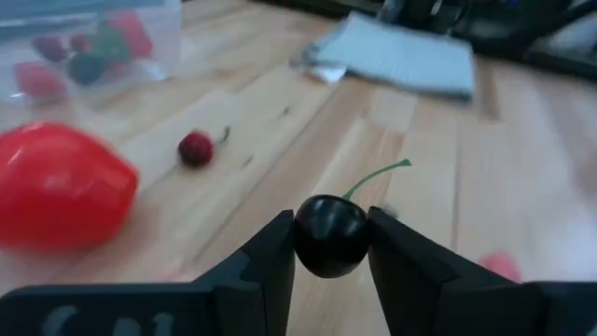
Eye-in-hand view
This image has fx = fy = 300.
Operator: Suppose the image is rotated 180 degrees. Which of the small dark cherry at pixel (328, 251) or the tiny red cherry at pixel (195, 148) would end up nearer the bottom edge?
Robot: the tiny red cherry
Operator: If someone said the small dark cherry at pixel (328, 251) is to the right of the tiny red cherry at pixel (195, 148) in this photo, would they be wrong?
Robot: no
Operator: The arm sets a ruler down so it separates the tiny red cherry at pixel (195, 148) from the small dark cherry at pixel (328, 251). Which side of the ruler is the tiny red cherry at pixel (195, 148) on in the image, left or right?
Robot: left
Operator: Measuring distance in pixels from the image's bottom edge, which of the tiny red cherry at pixel (195, 148) or the small dark cherry at pixel (328, 251) is closer?
Robot: the small dark cherry
